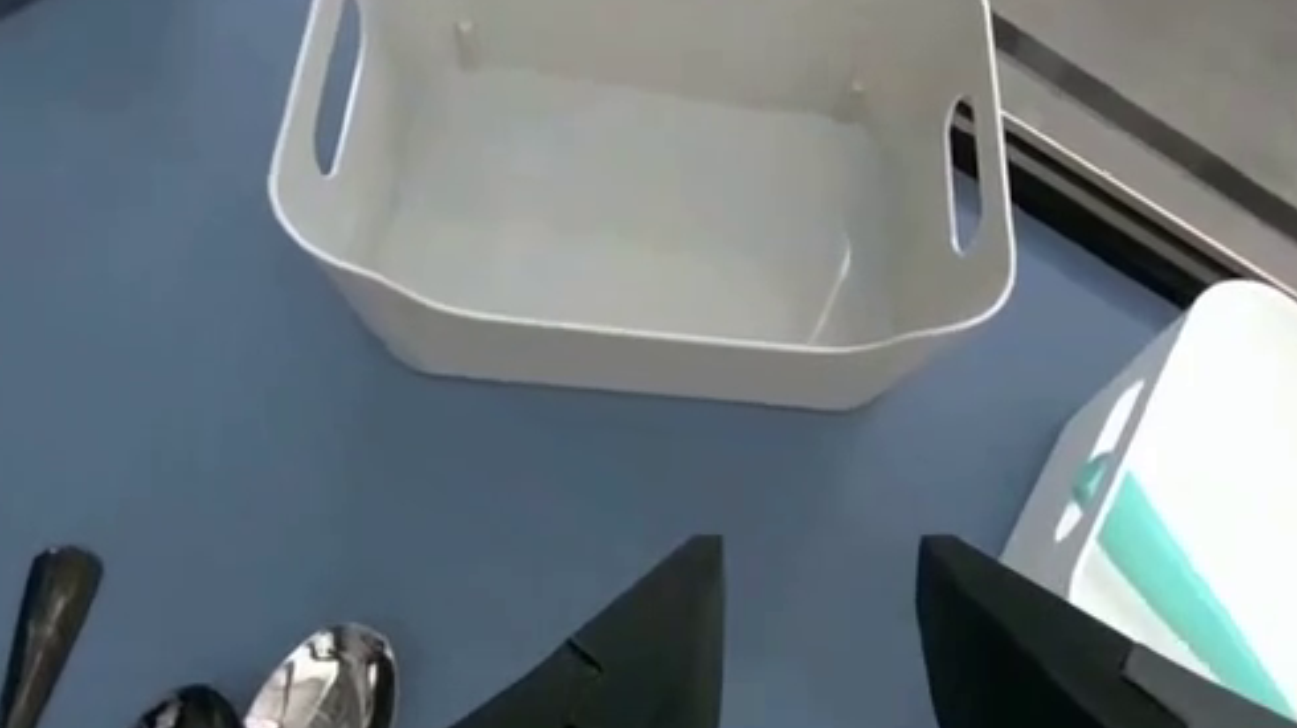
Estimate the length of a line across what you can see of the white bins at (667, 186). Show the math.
Physical span ≈ 19.7 cm
Endpoints: (268, 186), (1007, 186)
Span in the image = 1007 − 268 = 739 px
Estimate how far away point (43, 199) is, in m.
0.276
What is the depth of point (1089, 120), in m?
1.546
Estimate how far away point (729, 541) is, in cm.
28.3
